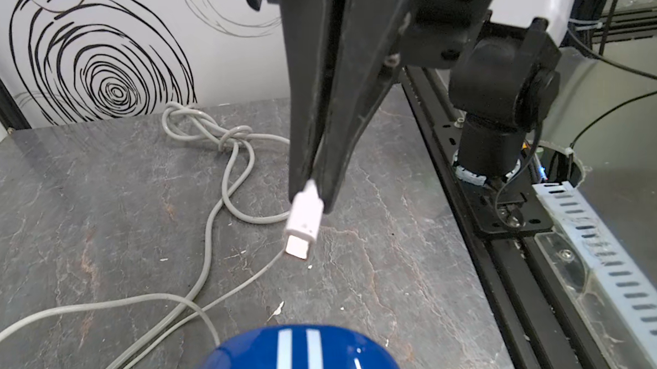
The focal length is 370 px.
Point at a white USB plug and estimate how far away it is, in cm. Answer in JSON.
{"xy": [307, 206], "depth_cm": 12.1}
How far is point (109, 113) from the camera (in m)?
0.73
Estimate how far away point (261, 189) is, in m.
0.47
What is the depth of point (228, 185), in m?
0.48
